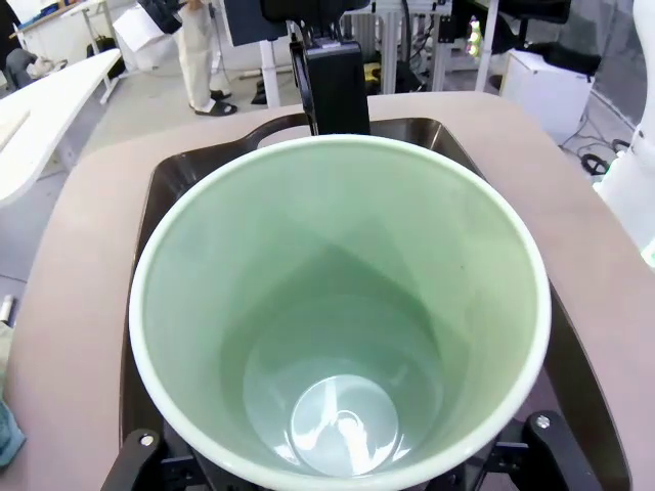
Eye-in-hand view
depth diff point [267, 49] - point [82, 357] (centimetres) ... 131
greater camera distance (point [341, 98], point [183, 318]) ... point [341, 98]
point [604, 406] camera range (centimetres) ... 17
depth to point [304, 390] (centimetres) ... 17
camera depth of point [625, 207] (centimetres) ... 42
